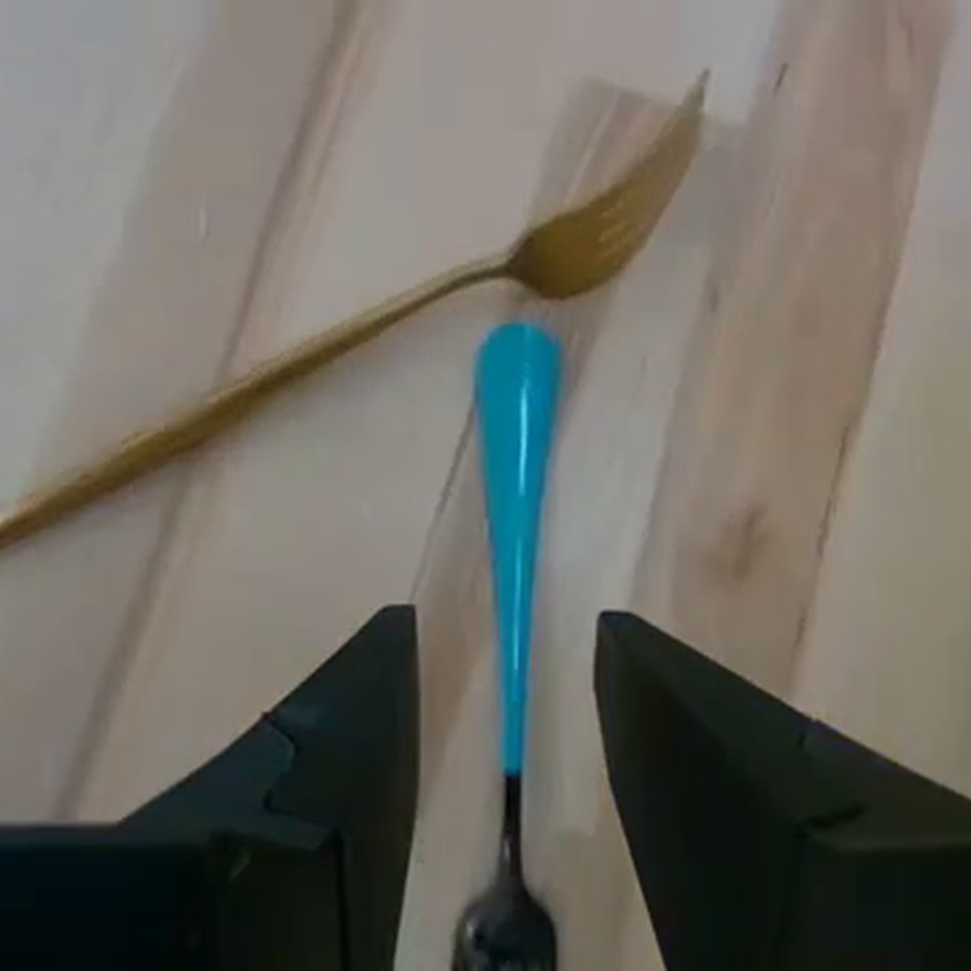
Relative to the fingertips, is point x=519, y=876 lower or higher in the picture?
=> lower
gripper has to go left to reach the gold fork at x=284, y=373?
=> yes
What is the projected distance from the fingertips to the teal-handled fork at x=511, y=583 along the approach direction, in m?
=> about 0.075 metres
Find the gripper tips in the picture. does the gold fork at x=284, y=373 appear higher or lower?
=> higher
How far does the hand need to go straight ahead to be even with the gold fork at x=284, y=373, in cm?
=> about 9.4 centimetres
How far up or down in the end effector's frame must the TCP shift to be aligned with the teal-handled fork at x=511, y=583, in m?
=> 0.027 metres down
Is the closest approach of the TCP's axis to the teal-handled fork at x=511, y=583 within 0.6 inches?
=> no
